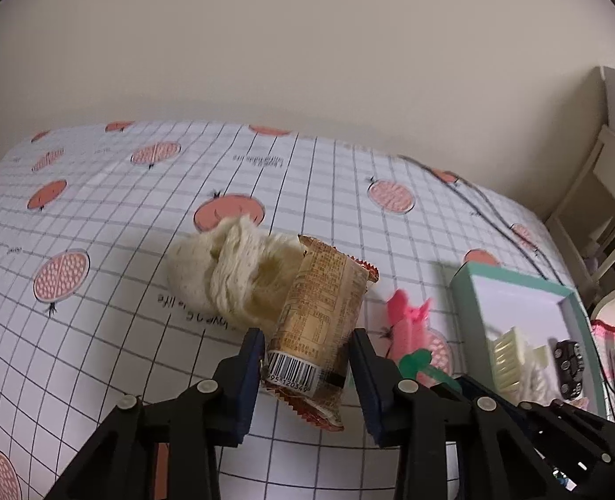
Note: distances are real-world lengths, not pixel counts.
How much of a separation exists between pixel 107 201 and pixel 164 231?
10.2 cm

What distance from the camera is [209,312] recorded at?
173mm

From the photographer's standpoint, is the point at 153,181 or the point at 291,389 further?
the point at 153,181

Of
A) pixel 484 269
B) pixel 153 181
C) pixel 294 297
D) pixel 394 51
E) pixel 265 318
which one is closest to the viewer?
pixel 294 297

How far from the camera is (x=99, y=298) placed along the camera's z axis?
170 mm

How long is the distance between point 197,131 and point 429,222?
35.6 cm

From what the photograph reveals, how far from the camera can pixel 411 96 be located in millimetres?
366

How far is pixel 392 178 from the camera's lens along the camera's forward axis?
35.8 centimetres

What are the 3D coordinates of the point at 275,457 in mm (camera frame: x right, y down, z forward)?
(-19, 122, 125)

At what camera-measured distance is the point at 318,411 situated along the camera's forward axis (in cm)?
10.2

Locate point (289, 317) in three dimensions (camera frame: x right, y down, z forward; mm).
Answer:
(-8, 29, 116)

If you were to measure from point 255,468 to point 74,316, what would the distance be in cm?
17.9

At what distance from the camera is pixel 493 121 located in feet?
1.183

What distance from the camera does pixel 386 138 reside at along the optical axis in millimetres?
425

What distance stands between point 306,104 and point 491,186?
1.285 feet

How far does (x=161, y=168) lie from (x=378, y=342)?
0.310 metres

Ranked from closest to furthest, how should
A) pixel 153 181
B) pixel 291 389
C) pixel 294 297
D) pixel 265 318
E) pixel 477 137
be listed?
1. pixel 291 389
2. pixel 294 297
3. pixel 265 318
4. pixel 153 181
5. pixel 477 137

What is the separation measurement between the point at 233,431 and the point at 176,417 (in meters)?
0.017

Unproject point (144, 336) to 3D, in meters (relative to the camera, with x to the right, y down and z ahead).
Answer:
(-0.116, 0.060, 0.161)

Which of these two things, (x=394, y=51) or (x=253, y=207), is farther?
(x=394, y=51)

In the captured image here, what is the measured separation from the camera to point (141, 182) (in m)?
0.273

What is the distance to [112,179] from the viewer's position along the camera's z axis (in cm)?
27.0

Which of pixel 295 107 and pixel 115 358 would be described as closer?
pixel 115 358
